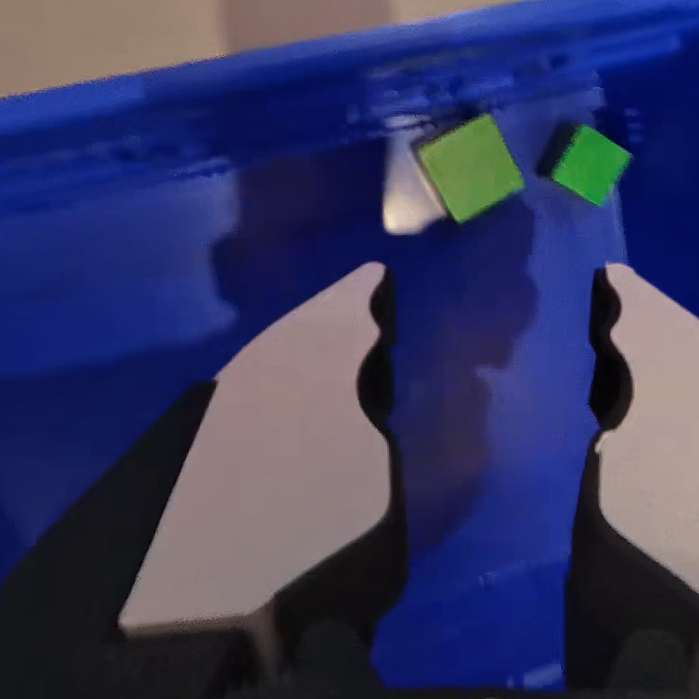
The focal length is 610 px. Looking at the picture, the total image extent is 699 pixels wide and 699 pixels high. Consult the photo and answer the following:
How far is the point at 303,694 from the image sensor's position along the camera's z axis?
2.21 inches

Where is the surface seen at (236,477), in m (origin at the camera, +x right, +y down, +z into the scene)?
(-0.012, 0.016, 0.083)

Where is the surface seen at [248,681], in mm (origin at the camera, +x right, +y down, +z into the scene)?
(-9, 34, 69)

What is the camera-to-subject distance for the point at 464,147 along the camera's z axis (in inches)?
7.07

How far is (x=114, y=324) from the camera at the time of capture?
226 mm

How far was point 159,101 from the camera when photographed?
0.11 m

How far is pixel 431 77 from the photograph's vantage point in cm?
12.9

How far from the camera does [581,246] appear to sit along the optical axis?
0.693ft

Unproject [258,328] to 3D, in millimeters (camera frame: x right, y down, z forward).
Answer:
(-27, -8, 225)

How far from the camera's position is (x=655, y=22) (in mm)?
113

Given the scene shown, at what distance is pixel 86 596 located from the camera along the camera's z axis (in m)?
0.07

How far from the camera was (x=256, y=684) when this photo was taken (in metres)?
0.07
